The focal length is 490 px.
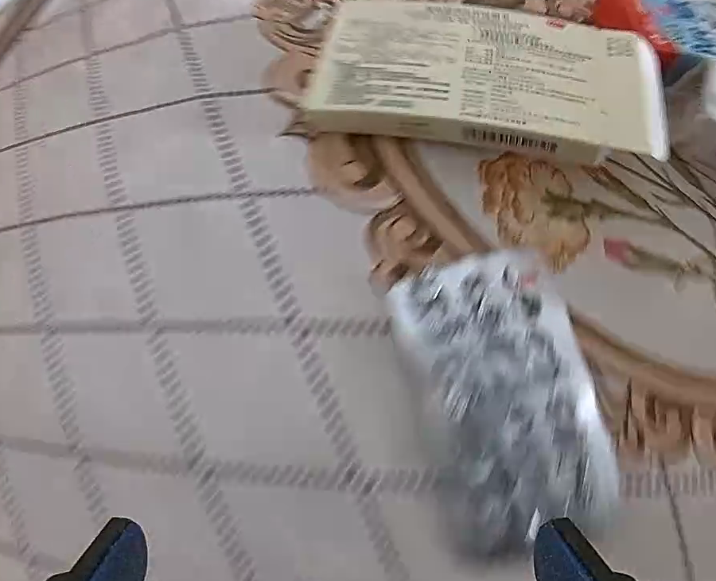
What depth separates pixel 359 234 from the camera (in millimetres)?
177

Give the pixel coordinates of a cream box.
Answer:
(485,77)

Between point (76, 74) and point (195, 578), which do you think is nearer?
point (195, 578)

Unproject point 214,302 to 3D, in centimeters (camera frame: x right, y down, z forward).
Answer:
(-5.1, 0.3, 17.4)

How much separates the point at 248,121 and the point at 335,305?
3.48 inches

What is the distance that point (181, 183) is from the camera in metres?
0.189

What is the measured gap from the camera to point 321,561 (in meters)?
0.146

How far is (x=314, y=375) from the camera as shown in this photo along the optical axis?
0.537ft

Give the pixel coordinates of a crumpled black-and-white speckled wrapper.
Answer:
(501,399)

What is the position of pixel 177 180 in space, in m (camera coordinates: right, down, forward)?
(-0.072, -0.047, 0.190)

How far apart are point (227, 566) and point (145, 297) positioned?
0.341ft

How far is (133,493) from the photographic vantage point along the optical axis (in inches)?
6.21

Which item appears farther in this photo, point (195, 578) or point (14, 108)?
point (14, 108)

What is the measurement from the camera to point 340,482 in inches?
6.03

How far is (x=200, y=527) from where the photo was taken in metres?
0.152

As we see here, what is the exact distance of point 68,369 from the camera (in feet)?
0.567

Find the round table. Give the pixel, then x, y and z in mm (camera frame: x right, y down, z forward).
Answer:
(143,335), at (-80, 15, 173)

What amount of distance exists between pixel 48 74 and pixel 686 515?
14.39 inches

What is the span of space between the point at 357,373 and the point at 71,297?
122 millimetres
